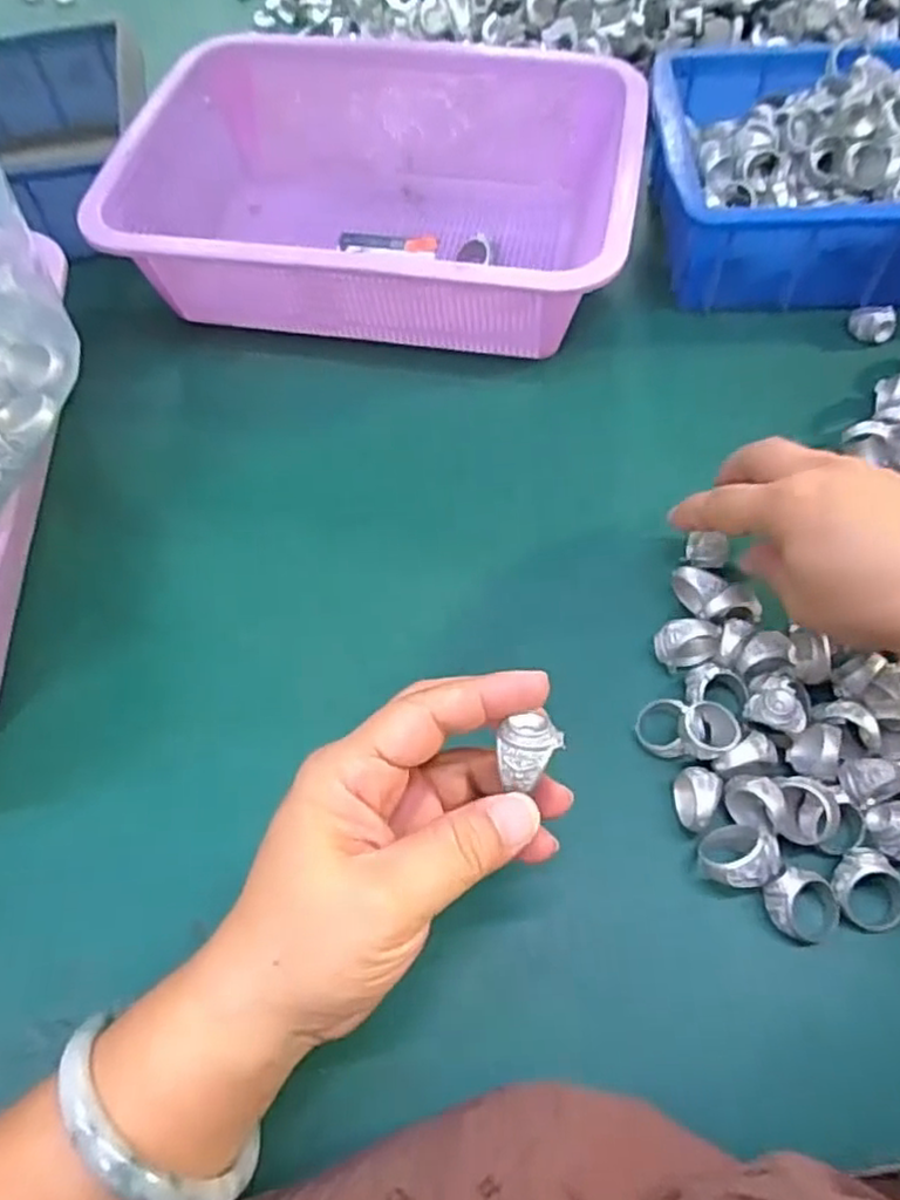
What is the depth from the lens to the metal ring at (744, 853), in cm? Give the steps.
Edge pixels: (696, 856), (781, 856)
True size across the line of sight ≈ 3.4 cm
Apparent size = 781 - 696 = 85 px
Focal length ≈ 780 px
Distance from the camera = focal length · true size / apparent size = 780 · 3.4 / 85 = 31.2 cm
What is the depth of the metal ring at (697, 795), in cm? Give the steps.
Edge pixels: (697, 765), (697, 834)
True size across the line of sight ≈ 2.8 cm
Apparent size = 834 - 765 = 69 px
Distance from the camera = focal length · true size / apparent size = 780 · 2.8 / 69 = 31.7 cm
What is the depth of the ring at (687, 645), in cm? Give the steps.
Edge pixels: (653, 645), (719, 645)
True size across the line of sight ≈ 3.0 cm
Apparent size = 719 - 653 = 66 px
Distance from the camera = focal length · true size / apparent size = 780 · 3.0 / 66 = 35.5 cm
